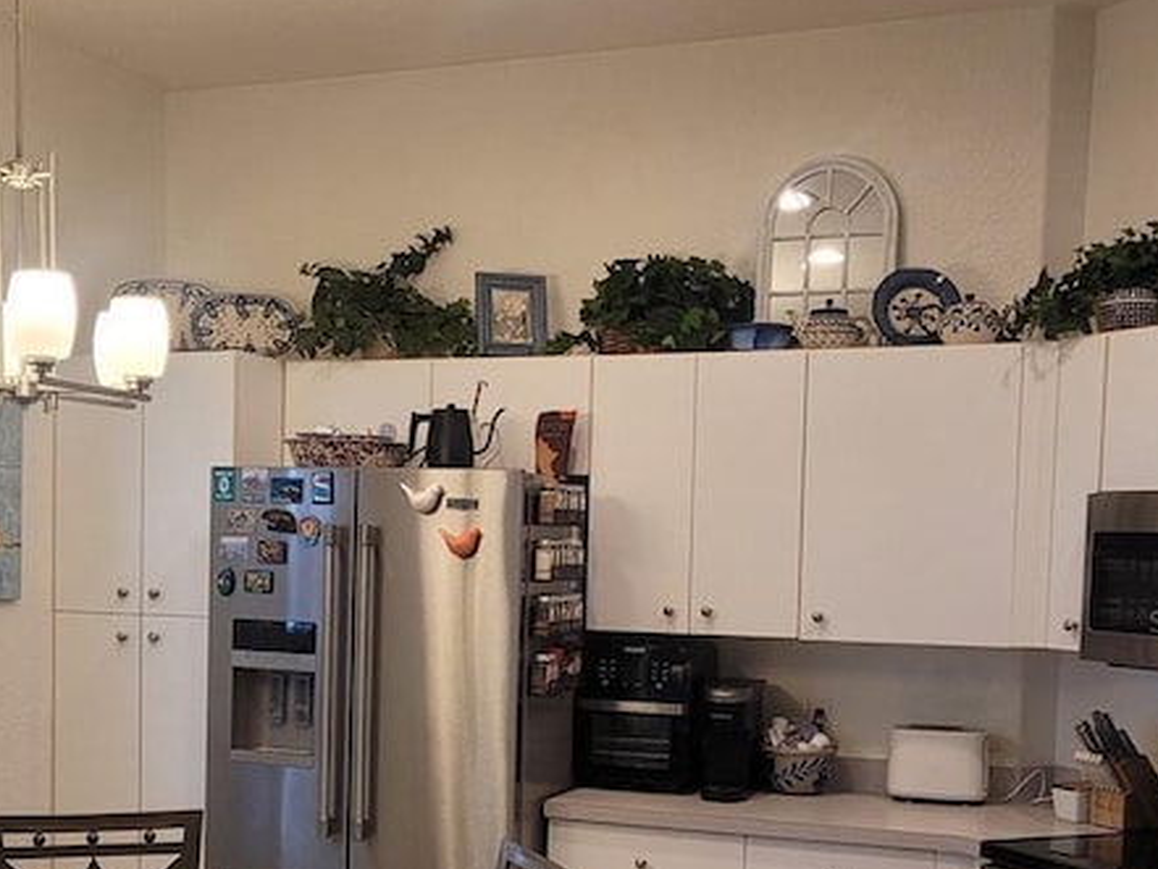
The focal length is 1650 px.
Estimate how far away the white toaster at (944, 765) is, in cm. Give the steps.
Edges: (886, 765), (989, 765)
Actual span: about 26.5 cm
Span in the image = 989 - 886 = 103 px
Distance = focal length * actual span / span in the image = 1650 * 26.5 / 103 = 424.5 cm
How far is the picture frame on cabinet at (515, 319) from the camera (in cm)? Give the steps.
Edges: (511, 273), (511, 355)
Actual span: about 23.6 cm
Span in the image = 355 - 273 = 82 px
Distance = focal length * actual span / span in the image = 1650 * 23.6 / 82 = 474.9 cm
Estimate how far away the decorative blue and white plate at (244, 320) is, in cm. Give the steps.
Edges: (189, 318), (298, 326)
Actual span: about 31.5 cm
Span in the image = sqrt((298 - 189)^2 + (326 - 318)^2) = 109 px
Distance = focal length * actual span / span in the image = 1650 * 31.5 / 109 = 476.8 cm
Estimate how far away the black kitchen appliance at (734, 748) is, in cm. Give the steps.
Edges: (732, 679), (731, 802)
Actual span: about 32.4 cm
Span in the image = sqrt((732 - 731)^2 + (802 - 679)^2) = 123 px
Distance = focal length * actual span / span in the image = 1650 * 32.4 / 123 = 434.6 cm
